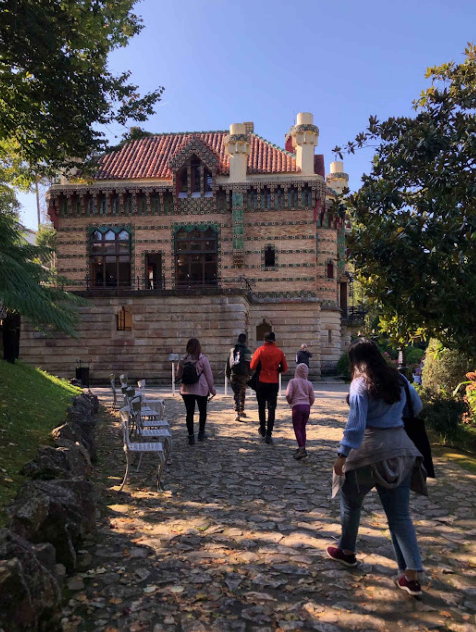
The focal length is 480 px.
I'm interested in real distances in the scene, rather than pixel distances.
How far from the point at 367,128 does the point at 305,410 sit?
600 centimetres

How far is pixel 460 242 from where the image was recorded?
781 cm

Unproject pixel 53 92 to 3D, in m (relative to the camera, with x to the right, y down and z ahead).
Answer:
(-3.76, -4.54, 9.75)

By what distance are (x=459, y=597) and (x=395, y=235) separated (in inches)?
228

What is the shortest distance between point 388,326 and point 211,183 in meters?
20.0

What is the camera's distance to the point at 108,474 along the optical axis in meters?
6.99

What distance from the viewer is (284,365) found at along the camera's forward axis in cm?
911

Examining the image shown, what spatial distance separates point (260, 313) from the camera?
2748 centimetres

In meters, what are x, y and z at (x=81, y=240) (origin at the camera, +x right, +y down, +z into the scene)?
(-8.99, -4.36, 27.55)

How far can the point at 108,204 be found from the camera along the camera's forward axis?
90.2 feet

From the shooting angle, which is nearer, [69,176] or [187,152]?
[69,176]

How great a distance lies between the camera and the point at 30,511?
3768 mm

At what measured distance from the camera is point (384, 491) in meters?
3.65

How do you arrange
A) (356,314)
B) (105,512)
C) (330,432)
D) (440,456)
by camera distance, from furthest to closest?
(356,314) > (330,432) > (440,456) > (105,512)

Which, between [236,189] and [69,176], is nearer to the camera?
[69,176]

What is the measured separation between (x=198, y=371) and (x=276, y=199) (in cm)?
2028

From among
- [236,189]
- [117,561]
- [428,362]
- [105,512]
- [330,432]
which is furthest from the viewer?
[236,189]

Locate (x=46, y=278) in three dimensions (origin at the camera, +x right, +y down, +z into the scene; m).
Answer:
(-4.36, -0.85, 10.88)

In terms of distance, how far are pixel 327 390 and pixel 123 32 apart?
15280mm

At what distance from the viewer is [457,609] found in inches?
134

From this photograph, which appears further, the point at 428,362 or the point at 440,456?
the point at 428,362

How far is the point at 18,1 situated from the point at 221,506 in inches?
350

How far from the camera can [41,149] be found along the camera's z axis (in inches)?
424
